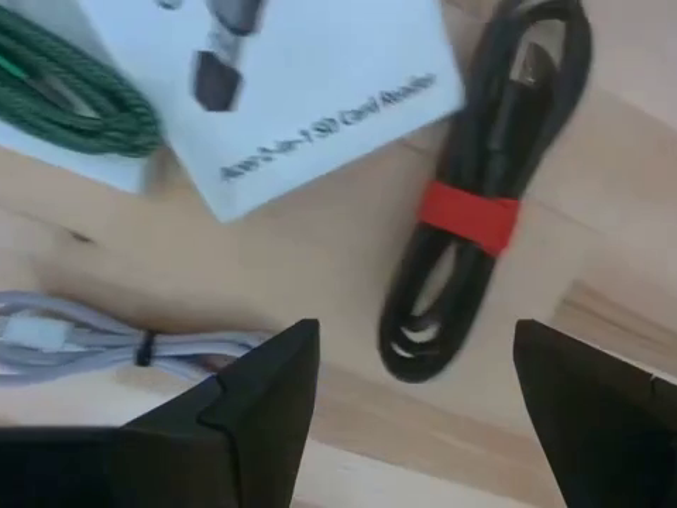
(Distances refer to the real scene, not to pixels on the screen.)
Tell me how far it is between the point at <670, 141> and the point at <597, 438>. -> 13.4 centimetres
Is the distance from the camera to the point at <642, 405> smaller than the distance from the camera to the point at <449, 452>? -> yes
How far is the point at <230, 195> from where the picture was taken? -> 13.6 centimetres
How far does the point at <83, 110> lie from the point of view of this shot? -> 12.8 centimetres
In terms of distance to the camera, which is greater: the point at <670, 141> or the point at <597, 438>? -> the point at <670, 141>
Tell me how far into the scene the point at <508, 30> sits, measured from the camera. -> 12.8 centimetres
